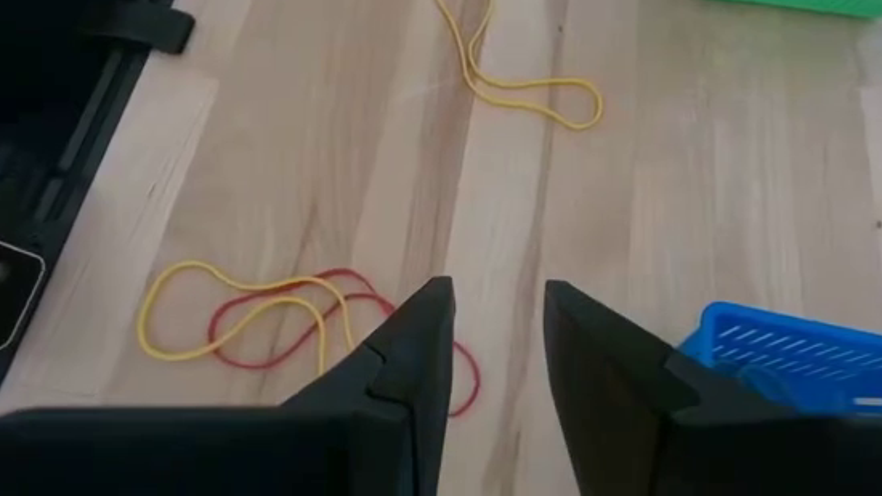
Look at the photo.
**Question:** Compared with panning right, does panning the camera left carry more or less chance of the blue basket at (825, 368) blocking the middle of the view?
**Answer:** less

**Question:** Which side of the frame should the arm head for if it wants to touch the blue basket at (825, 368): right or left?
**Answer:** right

